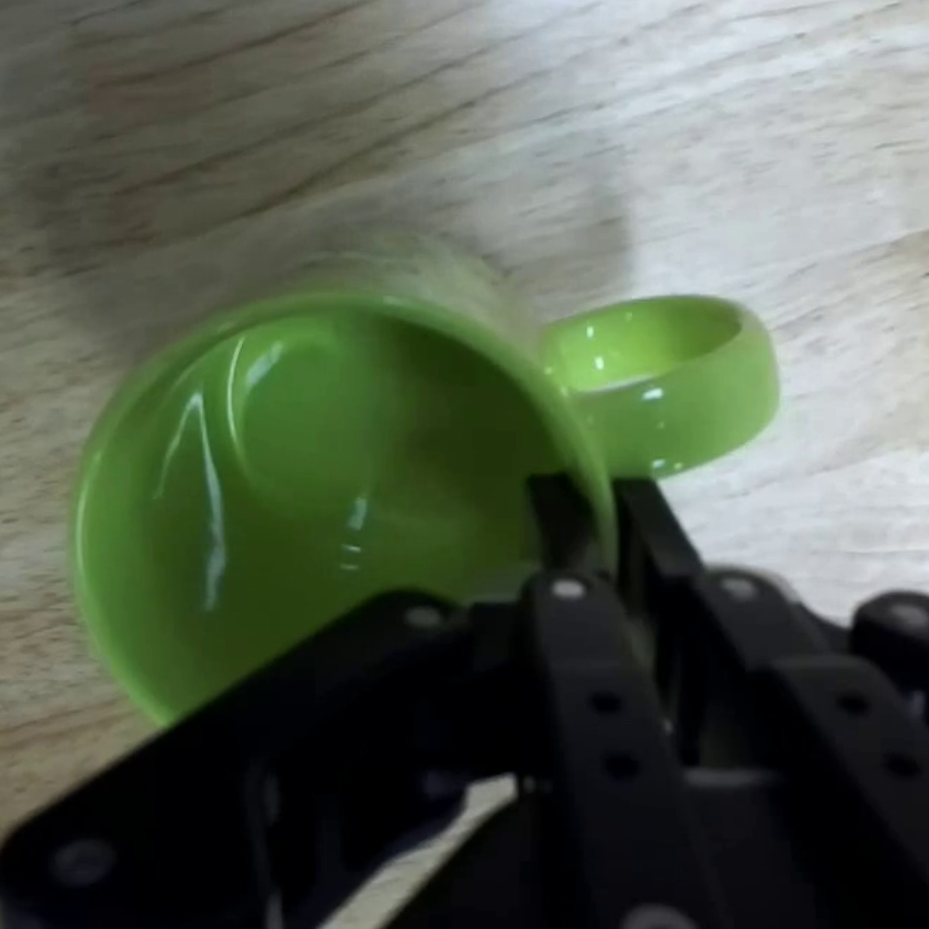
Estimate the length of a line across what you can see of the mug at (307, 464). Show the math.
Physical span ≈ 13.1 cm
Endpoints: (70, 554), (734, 304)
Span in pixels = √((734 - 70)² + (554 - 304)²) = 710 px
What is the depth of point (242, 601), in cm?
21.1
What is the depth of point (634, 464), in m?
0.177
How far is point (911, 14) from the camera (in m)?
0.229
